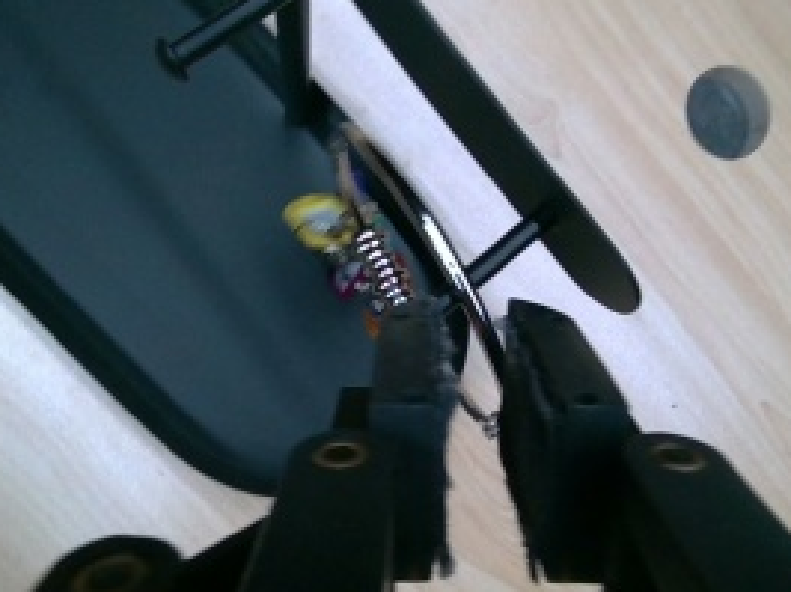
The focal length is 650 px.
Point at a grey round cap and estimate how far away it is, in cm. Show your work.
Location: (727, 111)
Edges: (695, 80), (761, 145)
Span in the image = √((761 - 695)² + (145 - 80)²) = 93 px
Physical span ≈ 5.0 cm
Distance from the camera = focal length × physical span / span in the image = 650 × 5.0 / 93 = 34.9 cm
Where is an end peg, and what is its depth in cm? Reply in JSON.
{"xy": [509, 245], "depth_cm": 12.0}
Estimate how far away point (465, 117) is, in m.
0.128
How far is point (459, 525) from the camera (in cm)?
32.3
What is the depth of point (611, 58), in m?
0.335
